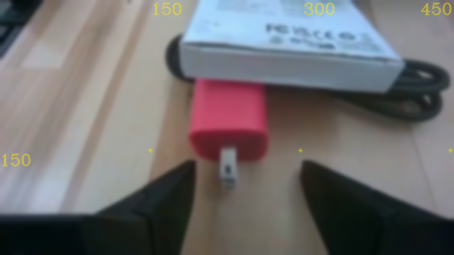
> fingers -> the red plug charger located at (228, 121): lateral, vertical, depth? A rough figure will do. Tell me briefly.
Should be 1 centimeter left, 3 centimeters up and 1 centimeter back.
